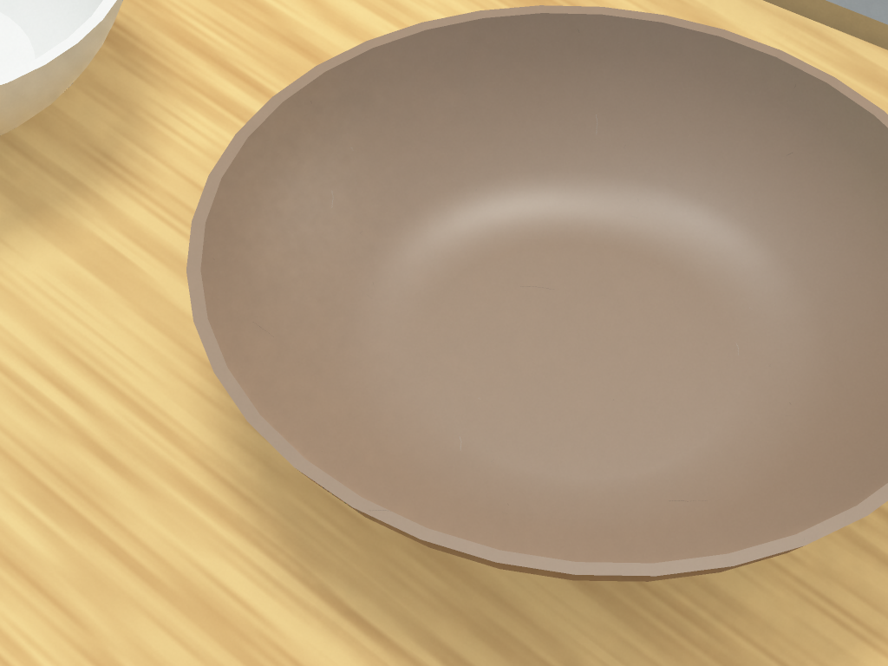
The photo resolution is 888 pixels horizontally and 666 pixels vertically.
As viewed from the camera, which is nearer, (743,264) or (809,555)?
(809,555)

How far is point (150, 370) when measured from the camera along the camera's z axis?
47.3 centimetres

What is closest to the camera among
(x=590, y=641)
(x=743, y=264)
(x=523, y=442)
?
(x=590, y=641)

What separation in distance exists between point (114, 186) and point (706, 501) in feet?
0.549

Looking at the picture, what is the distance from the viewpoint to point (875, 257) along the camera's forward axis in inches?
18.88

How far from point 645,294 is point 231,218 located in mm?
98

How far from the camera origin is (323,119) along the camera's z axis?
0.492m

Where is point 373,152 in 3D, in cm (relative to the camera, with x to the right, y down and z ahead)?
(-1.7, -4.2, 49.9)

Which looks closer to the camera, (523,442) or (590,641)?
(590,641)

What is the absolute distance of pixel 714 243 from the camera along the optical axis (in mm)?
500

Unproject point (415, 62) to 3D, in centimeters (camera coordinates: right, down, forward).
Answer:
(-0.7, -6.4, 50.4)

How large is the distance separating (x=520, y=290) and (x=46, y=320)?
108 millimetres

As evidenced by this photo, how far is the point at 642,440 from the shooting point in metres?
0.459

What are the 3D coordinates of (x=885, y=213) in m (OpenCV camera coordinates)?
(0.100, -0.027, 0.482)

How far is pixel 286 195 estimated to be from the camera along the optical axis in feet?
1.580

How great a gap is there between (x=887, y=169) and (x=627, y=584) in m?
0.119

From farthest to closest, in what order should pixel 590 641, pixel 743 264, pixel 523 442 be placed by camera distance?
1. pixel 743 264
2. pixel 523 442
3. pixel 590 641

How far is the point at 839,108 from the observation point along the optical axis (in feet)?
1.617

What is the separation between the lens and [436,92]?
19.94 inches

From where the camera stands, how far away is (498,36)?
50.9 centimetres

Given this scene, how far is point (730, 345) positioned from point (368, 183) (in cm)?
9.2

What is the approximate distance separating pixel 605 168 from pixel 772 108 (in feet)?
0.137

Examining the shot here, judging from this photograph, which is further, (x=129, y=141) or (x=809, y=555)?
(x=129, y=141)
